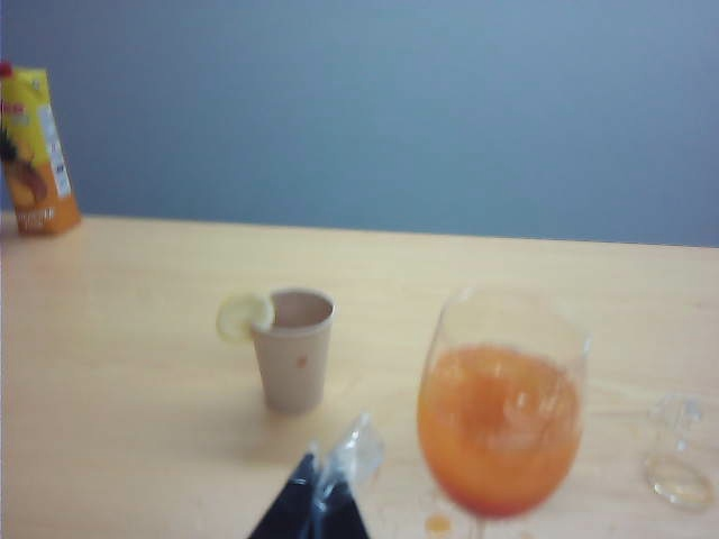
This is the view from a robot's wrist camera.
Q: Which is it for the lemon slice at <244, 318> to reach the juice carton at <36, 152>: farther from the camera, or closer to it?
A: farther
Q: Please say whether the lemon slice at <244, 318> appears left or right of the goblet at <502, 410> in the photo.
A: left
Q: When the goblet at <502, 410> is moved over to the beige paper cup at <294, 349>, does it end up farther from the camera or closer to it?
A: farther
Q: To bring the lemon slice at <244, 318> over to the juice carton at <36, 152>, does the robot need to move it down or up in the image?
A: up
